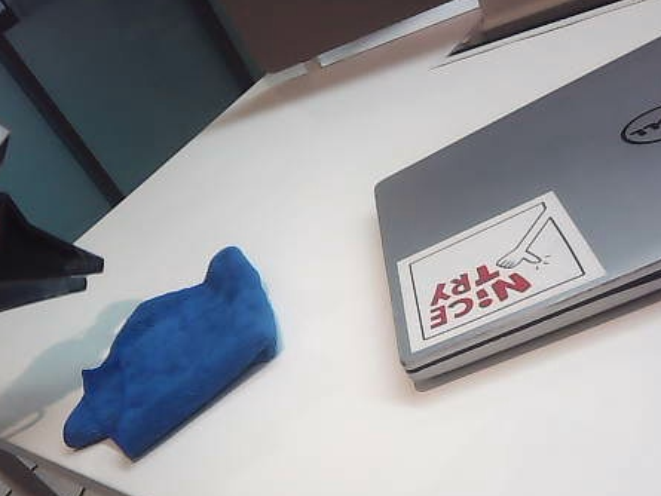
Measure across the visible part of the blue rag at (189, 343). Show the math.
Real size ≈ 17.4 cm
Opposite edges: (64, 436), (262, 289)
Apparent size = √((262 − 64)² + (436 − 289)²) = 247 px
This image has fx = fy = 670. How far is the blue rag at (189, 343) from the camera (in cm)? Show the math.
Distance from the camera = focal length × real size / apparent size = 670 × 17.4 / 247 = 47.2 cm
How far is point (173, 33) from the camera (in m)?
3.475
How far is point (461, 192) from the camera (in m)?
0.423
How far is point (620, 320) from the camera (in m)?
0.297
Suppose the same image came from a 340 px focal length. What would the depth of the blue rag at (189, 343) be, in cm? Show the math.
Distance from the camera = focal length × real size / apparent size = 340 × 17.4 / 247 = 24.0 cm
